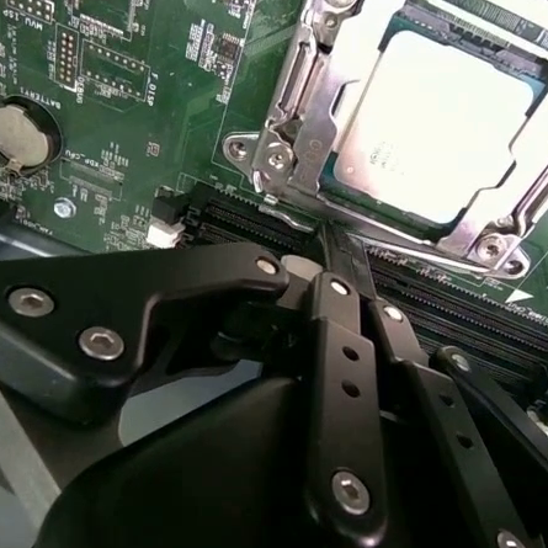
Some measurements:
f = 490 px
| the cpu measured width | 1.7 inches |
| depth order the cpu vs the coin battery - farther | the coin battery |
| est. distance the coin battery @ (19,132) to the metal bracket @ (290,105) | 3.4 inches |
